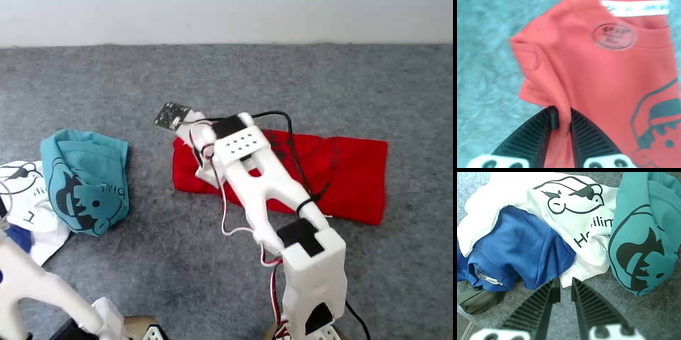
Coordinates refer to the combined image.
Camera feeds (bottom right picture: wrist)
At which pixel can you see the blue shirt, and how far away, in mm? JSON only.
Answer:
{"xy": [516, 256], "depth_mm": 213}

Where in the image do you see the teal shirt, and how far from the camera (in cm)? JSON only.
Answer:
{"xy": [646, 242], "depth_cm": 18.0}

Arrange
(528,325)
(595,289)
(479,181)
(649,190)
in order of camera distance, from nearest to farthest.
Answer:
(528,325)
(649,190)
(595,289)
(479,181)

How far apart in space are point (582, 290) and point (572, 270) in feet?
0.501

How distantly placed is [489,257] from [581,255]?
12.7 centimetres

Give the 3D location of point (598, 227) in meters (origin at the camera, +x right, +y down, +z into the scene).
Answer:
(0.044, -0.043, 0.232)

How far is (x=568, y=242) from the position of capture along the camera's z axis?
0.802ft

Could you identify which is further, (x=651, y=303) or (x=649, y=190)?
(x=651, y=303)

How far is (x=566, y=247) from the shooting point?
24.5 cm

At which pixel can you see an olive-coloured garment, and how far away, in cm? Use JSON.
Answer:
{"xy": [474, 300], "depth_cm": 25.8}

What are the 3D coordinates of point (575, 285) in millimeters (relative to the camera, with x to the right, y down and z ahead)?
(6, 22, 121)

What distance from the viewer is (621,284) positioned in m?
0.217

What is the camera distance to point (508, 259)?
20.4 centimetres

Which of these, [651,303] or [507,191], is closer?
[507,191]

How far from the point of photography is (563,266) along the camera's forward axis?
0.256 meters

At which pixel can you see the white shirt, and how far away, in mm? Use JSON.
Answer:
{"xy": [572, 211], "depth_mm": 242}

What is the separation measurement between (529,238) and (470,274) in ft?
0.437

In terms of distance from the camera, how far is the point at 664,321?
0.253 metres

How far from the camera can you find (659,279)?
19.9 cm

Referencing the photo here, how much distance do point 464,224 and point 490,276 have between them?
3.21 inches

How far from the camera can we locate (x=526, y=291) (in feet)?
0.939
